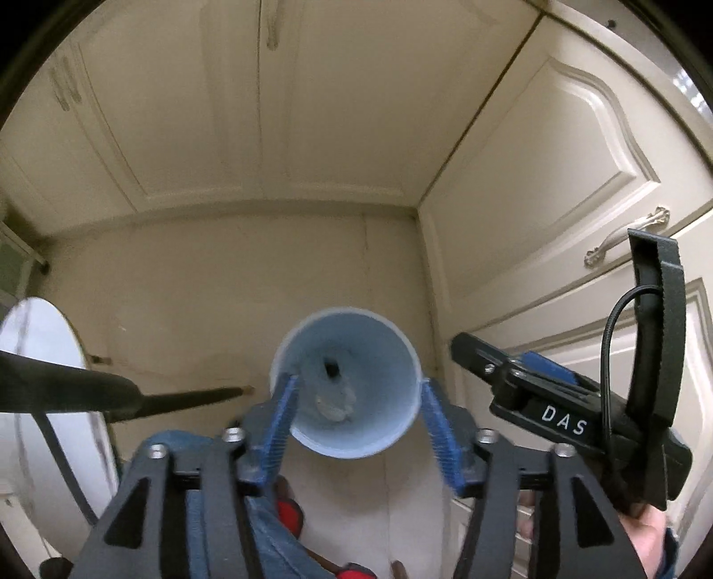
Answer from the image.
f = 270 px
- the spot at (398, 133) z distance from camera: 0.597 m
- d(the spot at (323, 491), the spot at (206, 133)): 0.960 m
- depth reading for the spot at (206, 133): 0.515 m
